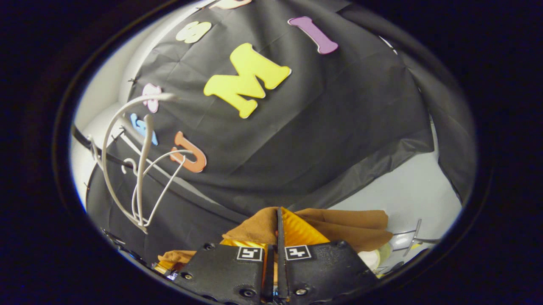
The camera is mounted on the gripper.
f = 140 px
Question: Could you estimate how far the spot at (294, 238) is from the camera in meters? Format: JSON
Answer: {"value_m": 0.08}

Question: Depth reading at the spot at (222, 117) in meters? Format: JSON
Answer: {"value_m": 0.63}

Question: Is the separation between the spot at (174, 88) and the camera under 0.3m? Format: JSON
Answer: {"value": false}

Question: Give me the range from the camera to the spot at (266, 119). Give it in meters. Format: JSON
Answer: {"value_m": 0.64}

Question: What's the depth of the spot at (235, 223) in this frame in meters? Format: JSON
Answer: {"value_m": 0.77}

Question: Tell me if the spot at (350, 132) is nearer to the camera than 0.49m. Format: JSON
Answer: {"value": false}

Question: How far do you reckon the spot at (235, 223) is from the spot at (222, 117) in meters? Format: JSON
Answer: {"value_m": 0.74}

